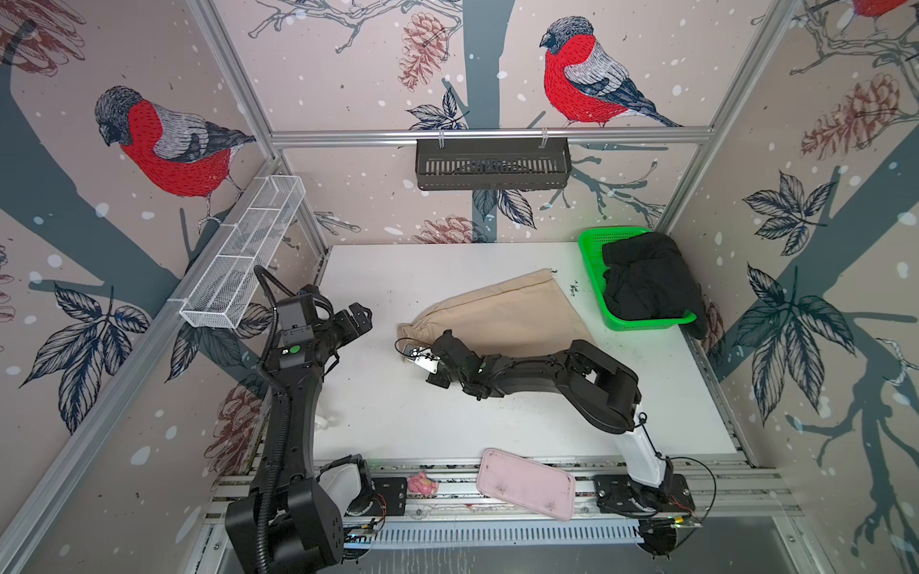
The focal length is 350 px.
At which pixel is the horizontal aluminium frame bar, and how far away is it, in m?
(431, 137), 0.919 m
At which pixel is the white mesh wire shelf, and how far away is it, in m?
(221, 296), 0.711 m
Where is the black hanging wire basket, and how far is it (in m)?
(456, 163), 0.953 m
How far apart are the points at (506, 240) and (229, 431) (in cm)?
95.1
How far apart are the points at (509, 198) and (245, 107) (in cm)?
75.4
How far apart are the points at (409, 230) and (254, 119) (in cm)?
53.0
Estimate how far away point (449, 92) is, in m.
0.890
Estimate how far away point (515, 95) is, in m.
0.899
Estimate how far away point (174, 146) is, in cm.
67.5
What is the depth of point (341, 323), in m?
0.716
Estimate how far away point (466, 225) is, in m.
1.214
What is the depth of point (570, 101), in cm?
90.4
